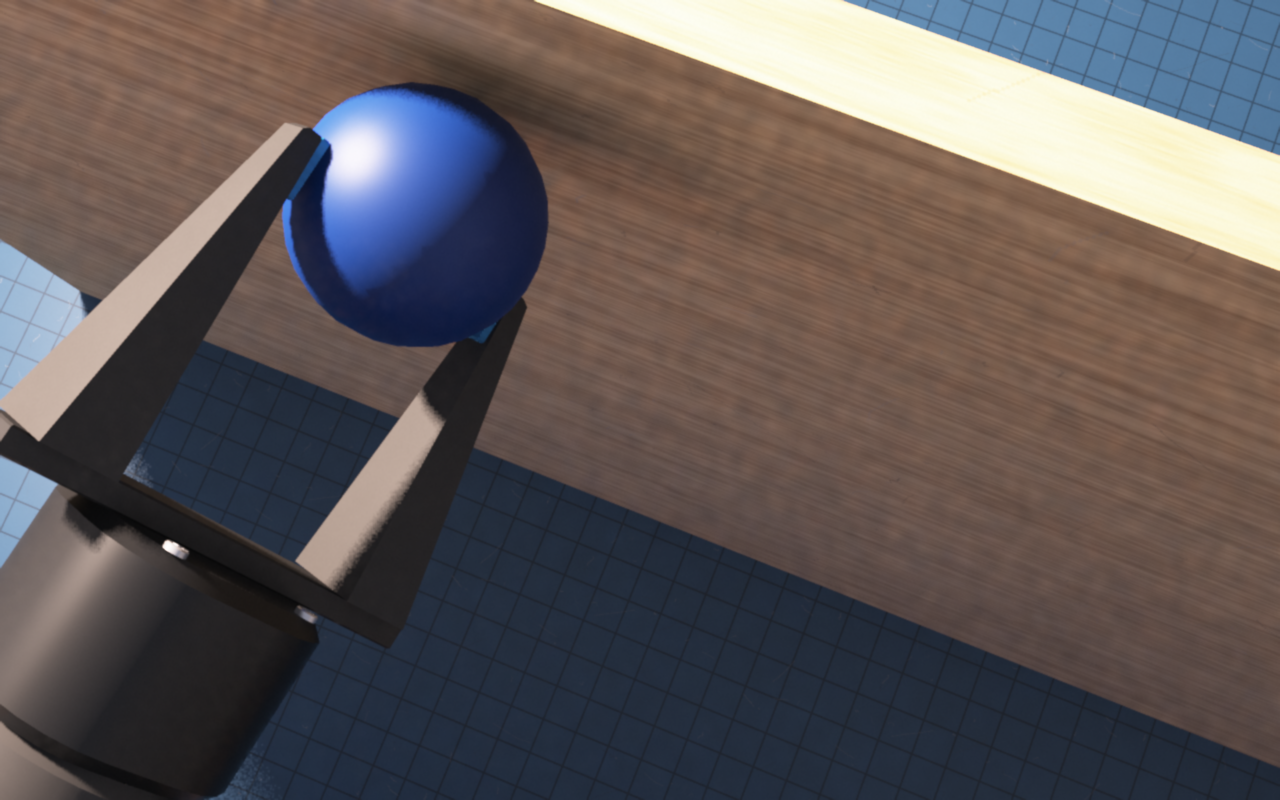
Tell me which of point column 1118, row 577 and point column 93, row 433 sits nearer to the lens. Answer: point column 93, row 433
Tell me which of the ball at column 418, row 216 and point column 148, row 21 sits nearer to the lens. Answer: the ball at column 418, row 216
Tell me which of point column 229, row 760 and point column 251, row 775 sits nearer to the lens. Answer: point column 229, row 760
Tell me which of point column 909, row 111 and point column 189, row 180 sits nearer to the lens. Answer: point column 909, row 111
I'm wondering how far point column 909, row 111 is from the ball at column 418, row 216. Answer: 9.7 cm
